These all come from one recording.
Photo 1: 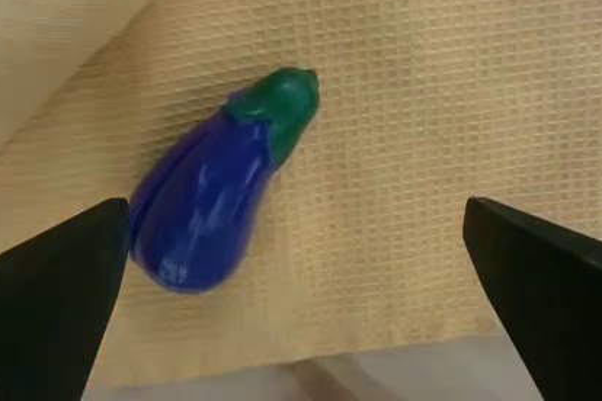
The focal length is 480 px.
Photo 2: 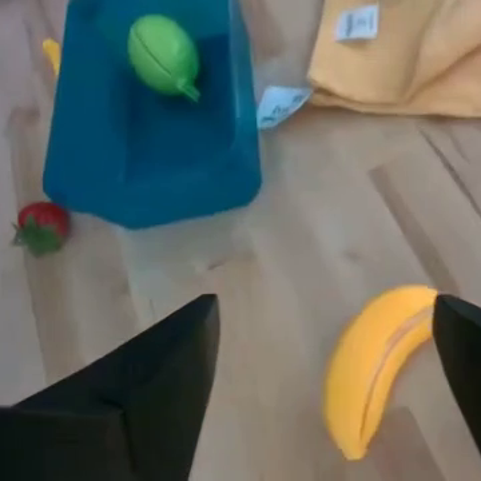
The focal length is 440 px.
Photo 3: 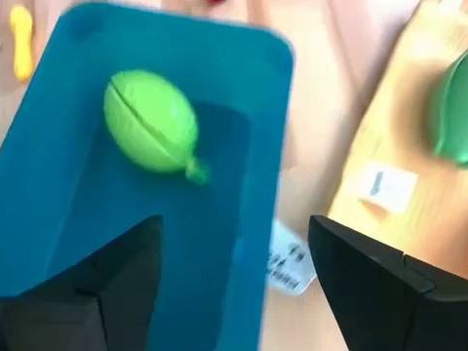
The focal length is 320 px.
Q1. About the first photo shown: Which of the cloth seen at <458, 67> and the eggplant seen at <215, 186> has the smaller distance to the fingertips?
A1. The eggplant sits closer.

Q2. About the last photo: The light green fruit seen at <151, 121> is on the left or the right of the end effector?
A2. For the light green fruit seen at <151, 121>, it's left.

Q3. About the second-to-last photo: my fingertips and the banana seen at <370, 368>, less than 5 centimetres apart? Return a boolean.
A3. False

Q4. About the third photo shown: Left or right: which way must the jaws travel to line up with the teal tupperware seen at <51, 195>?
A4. It's left for the teal tupperware seen at <51, 195>.

